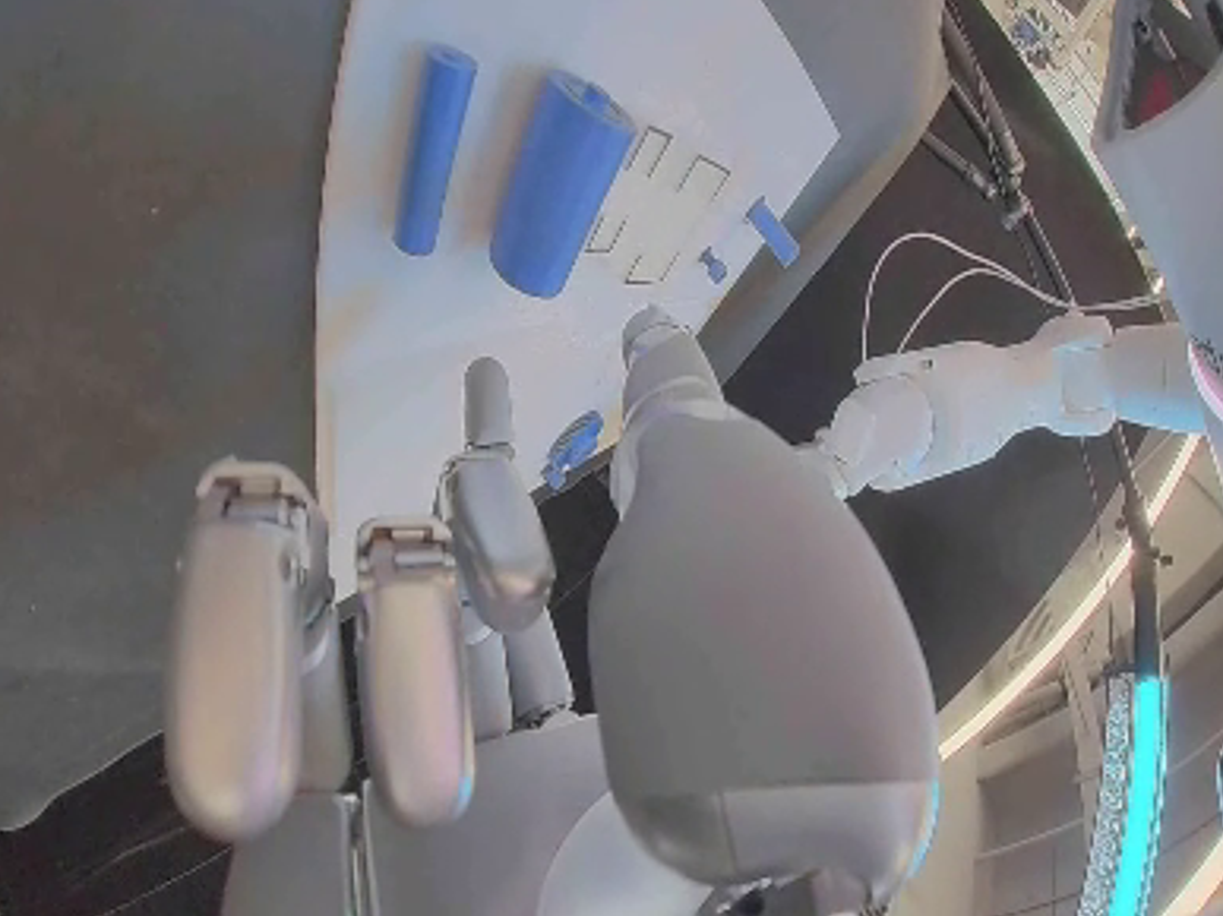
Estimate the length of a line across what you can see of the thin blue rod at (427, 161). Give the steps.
Real size ~ 4.9 cm
Edge pixels: (406, 250), (454, 50)
Size in the image = sqrt((454 - 406)**2 + (250 - 50)**2) = 206 px
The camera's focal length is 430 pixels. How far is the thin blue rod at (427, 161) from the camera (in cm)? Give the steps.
Depth = focal length * real size / size in the image = 430 * 4.9 / 206 = 10.2 cm
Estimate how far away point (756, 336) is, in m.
0.694
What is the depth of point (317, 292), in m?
0.120
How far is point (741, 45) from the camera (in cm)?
15.0
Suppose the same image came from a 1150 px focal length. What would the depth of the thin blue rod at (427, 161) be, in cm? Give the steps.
Depth = focal length * real size / size in the image = 1150 * 4.9 / 206 = 27.4 cm
